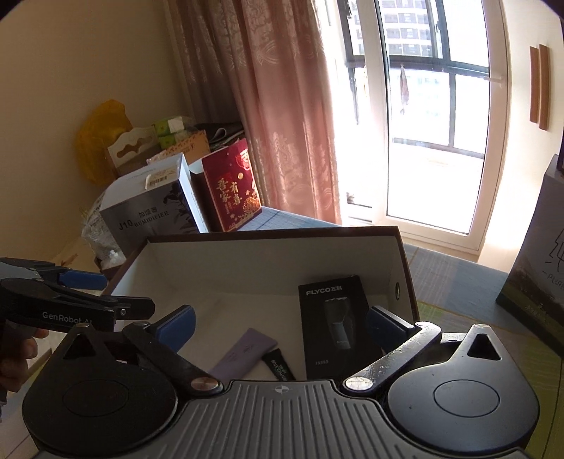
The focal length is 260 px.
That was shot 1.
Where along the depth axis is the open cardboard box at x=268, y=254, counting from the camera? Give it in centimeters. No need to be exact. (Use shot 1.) That's 33 cm.
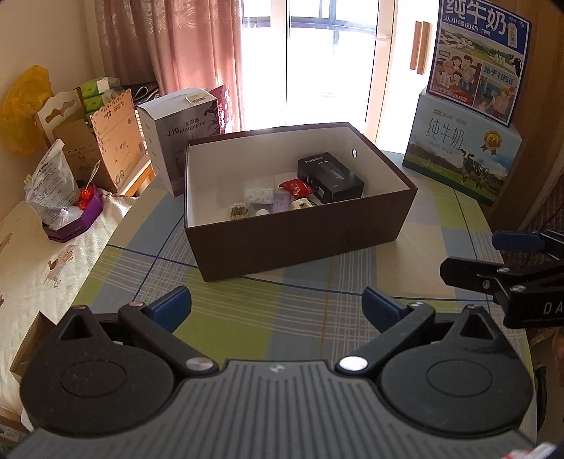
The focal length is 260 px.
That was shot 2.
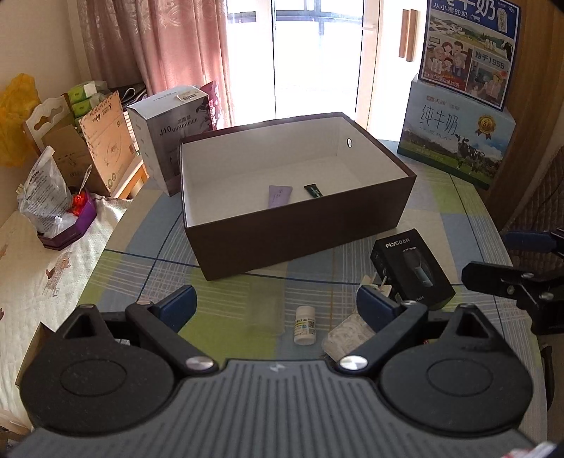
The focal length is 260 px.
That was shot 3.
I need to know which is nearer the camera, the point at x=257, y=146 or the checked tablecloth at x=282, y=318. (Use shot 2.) Looks like the checked tablecloth at x=282, y=318.
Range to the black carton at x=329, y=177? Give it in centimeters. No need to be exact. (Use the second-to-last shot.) 50 cm or so.
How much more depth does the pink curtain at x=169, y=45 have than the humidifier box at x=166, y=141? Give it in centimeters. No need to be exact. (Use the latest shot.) 74 cm.
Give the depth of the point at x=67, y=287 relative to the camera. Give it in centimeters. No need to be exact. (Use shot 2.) The camera is 66 cm from the point at x=67, y=287.
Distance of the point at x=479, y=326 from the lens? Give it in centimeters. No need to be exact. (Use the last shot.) About 7 cm.
